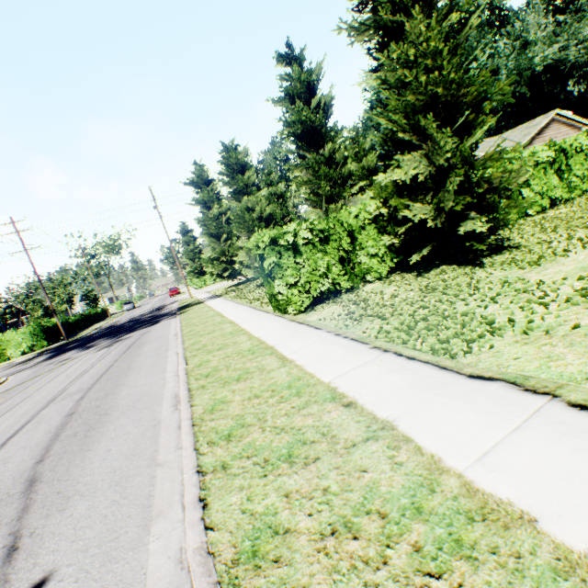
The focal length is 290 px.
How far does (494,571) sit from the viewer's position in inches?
64.3

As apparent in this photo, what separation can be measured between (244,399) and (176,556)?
87.5 inches

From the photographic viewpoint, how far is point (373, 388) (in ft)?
12.5

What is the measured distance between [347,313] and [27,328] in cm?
3397

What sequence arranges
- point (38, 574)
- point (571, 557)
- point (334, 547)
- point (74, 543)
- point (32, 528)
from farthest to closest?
point (32, 528), point (74, 543), point (38, 574), point (334, 547), point (571, 557)

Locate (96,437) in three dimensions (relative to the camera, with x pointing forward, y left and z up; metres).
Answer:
(5.22, 3.51, -2.55)

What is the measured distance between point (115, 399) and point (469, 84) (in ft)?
38.4

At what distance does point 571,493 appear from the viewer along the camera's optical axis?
1.89 metres

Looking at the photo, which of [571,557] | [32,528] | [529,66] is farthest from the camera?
[529,66]

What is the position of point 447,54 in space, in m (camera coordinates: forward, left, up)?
(7.02, -3.67, 5.71)

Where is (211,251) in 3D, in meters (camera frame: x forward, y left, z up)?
(26.95, 7.54, 3.92)

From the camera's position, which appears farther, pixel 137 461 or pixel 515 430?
pixel 137 461

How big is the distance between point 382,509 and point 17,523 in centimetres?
438

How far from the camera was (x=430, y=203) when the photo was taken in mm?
8594

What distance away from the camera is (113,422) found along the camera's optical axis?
5660mm

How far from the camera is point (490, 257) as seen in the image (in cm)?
877

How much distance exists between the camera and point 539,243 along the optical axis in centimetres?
853

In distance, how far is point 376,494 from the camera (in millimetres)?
2311

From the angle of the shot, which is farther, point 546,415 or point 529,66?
point 529,66

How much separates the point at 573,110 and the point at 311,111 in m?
49.1

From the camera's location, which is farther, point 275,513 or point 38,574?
point 38,574

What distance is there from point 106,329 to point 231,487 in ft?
101

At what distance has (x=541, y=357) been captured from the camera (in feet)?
11.4
